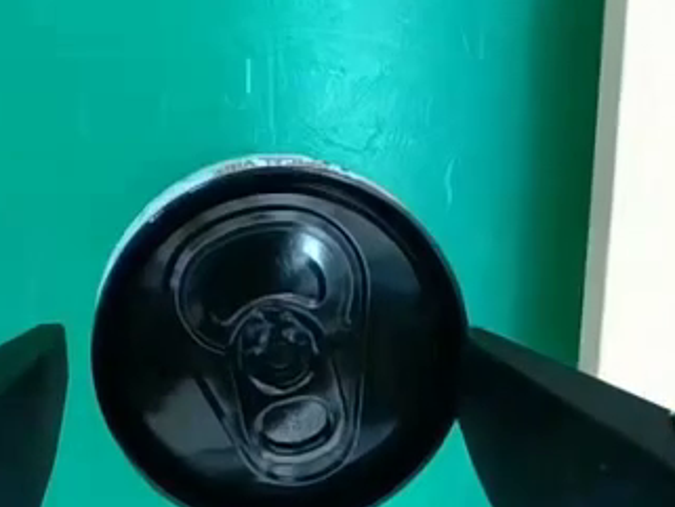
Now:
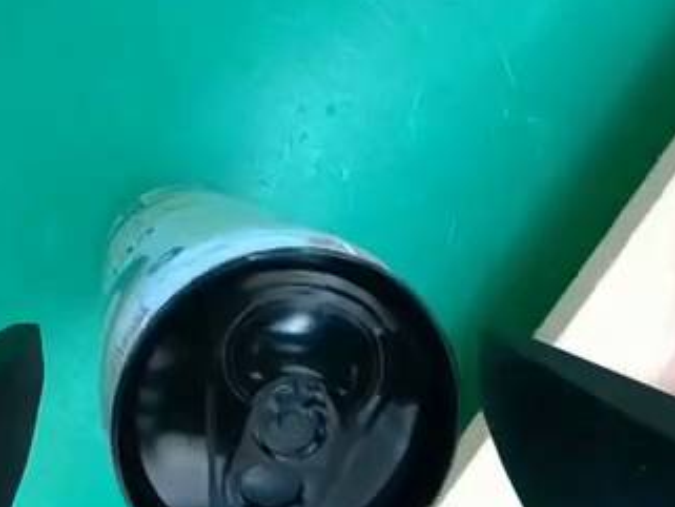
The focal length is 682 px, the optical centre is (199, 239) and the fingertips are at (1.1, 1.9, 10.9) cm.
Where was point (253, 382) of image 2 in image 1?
[223, 323]
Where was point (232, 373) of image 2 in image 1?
[193, 321]
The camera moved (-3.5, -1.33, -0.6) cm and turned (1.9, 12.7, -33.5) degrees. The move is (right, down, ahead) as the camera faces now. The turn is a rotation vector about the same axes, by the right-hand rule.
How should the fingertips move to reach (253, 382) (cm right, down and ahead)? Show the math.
In image 1: (223, 323)
Lens distortion: small
With the camera's turn undone = (223, 323) rotated by (-1.9, -12.7, 33.5) degrees = (20, 303)
Shift in x = 20 - 253 = -233 px
Pixels from centre = 20 - 199 = -179 px
Depth = (focal length * move right - pixels from centre * move ahead) / shift = (682 * (-3.5) - (-179) * (-0.6)) / (-233) = (-2387 - 107.4) / (-233) = -2494.4 / (-233) = 10.7 cm
Right of the camera = (x - centre x) * depth / focal length = (253 - 199) * 10.7 / 682 = 0.8 cm
Down from the camera = (y - centre y) * depth / focal length = (382 - 239) * 10.7 / 682 = 2.2 cm
From the fingertips = (right, down, depth) - fingertips = (0.8, 2.2, 10.7) - (1.1, 1.9, 10.9) = (-0.3, 0.3, -0.2) cm
Between the fingers? yes
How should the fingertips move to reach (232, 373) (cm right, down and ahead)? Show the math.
In image 1: (193, 321)
Lens distortion: small
With the camera's turn undone = (193, 321) rotated by (-1.9, -12.7, 33.5) degrees = (-6, 284)
Shift in x = -6 - 232 = -238 px
Pixels from centre = -6 - 199 = -205 px
Depth = (focal length * move right - pixels from centre * move ahead) / shift = (682 * (-3.5) - (-205) * (-0.6)) / (-238) = (-2387 - 123) / (-238) = -2510 / (-238) = 10.5 cm
Right of the camera = (x - centre x) * depth / focal length = (232 - 199) * 10.5 / 682 = 0.5 cm
Down from the camera = (y - centre y) * depth / focal length = (373 - 239) * 10.5 / 682 = 2.1 cm
From the fingertips = (right, down, depth) - fingertips = (0.5, 2.1, 10.5) - (1.1, 1.9, 10.9) = (-0.6, 0.2, -0.4) cm
Between the fingers? yes
